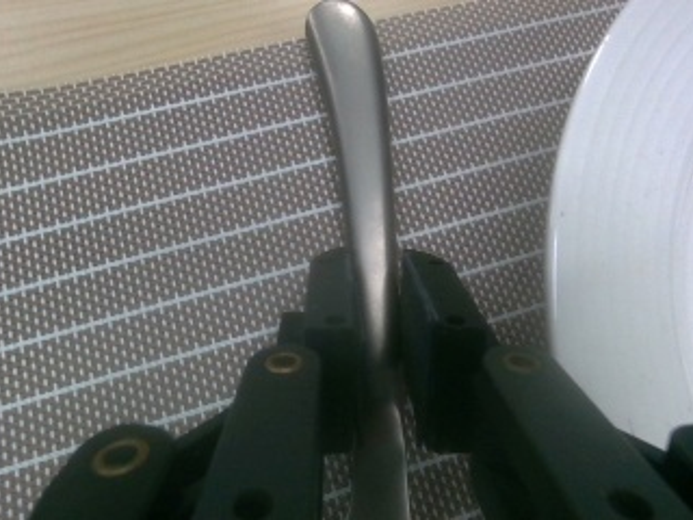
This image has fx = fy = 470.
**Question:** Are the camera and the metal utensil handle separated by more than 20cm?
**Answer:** no

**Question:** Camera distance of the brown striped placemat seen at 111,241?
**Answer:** about 10.8cm

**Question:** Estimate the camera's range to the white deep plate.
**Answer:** about 9.4cm

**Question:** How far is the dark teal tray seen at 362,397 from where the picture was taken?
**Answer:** not in the image

